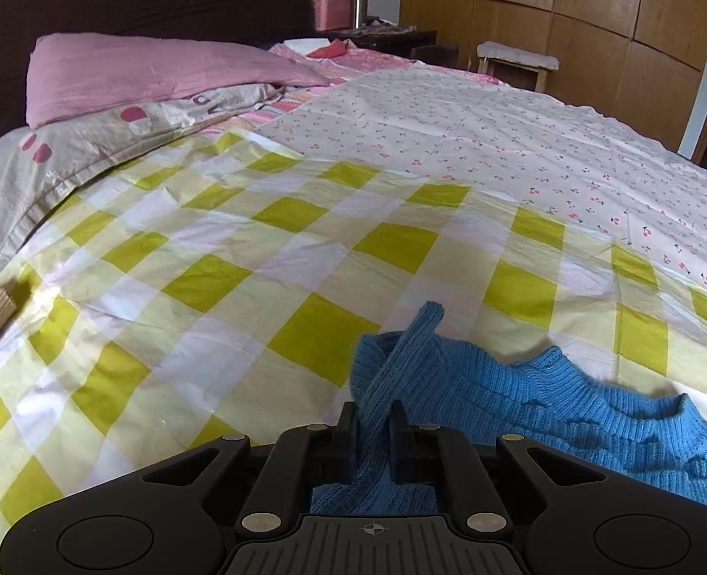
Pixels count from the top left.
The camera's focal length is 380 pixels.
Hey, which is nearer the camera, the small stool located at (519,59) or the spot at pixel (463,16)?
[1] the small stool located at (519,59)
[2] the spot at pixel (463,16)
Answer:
1
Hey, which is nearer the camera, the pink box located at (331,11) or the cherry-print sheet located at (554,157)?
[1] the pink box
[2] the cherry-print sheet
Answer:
2
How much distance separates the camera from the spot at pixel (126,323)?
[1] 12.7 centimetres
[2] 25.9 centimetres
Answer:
2
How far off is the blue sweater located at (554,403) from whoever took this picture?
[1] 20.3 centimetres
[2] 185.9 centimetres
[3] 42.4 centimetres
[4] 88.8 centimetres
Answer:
1
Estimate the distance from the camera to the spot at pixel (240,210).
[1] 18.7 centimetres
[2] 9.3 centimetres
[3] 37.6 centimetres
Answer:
3
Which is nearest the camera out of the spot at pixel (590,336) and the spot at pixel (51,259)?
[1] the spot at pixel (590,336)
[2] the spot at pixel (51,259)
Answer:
1
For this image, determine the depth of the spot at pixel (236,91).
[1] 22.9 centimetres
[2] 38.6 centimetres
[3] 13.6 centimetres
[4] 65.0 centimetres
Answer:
4
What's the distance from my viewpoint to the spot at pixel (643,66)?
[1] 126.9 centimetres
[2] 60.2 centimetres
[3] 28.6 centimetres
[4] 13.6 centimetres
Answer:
1
